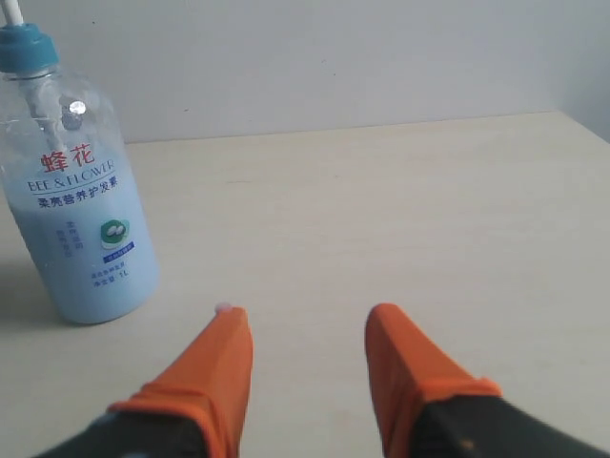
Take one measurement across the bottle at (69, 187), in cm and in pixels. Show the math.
Actual span ≈ 21.9 cm
Edge pixels: (22, 22), (108, 320)
Span in the image = √((108 − 22)² + (320 − 22)²) = 310 px
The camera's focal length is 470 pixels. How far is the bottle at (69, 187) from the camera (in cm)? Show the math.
Distance = focal length × actual span / span in the image = 470 × 21.9 / 310 = 33.2 cm
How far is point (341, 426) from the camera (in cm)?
29.2
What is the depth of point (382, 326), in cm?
9.9
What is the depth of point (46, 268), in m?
0.35
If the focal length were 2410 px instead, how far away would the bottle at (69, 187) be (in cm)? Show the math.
Distance = focal length × actual span / span in the image = 2410 × 21.9 / 310 = 170.3 cm
